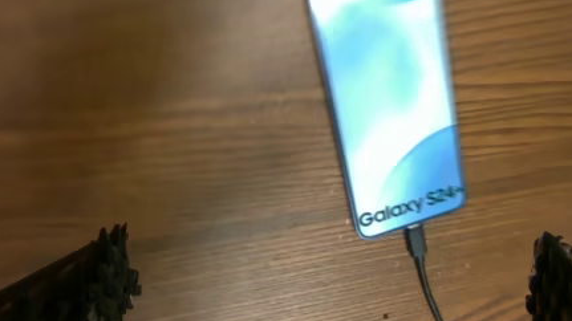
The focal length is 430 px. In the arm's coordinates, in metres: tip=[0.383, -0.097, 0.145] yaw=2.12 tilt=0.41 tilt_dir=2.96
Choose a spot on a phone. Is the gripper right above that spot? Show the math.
Phone: pixel (373, 1)
Where the gripper would land: (255, 127)
Error right in the image ≈ 0.064 m
Error up in the image ≈ 0.071 m
Image right, in the arm's axes = (cos(yaw), sin(yaw)) = (cos(2.12), sin(2.12)) = (-0.522, 0.853)
Image up, in the arm's axes = (-sin(yaw), cos(yaw)) = (-0.853, -0.522)
Move = error right * image right + error up * image up = 0.064 * (-0.522, 0.853) + 0.071 * (-0.853, -0.522) = (-0.094, 0.018) m
Goal = tip + move = (0.383, -0.097) + (-0.094, 0.018) = (0.289, -0.079) m
Distance to move = sqrt((-0.094)^2 + 0.018^2) = 0.096 m
Lined up (within 0.02 m)? 0.096 >= 0.02, so no
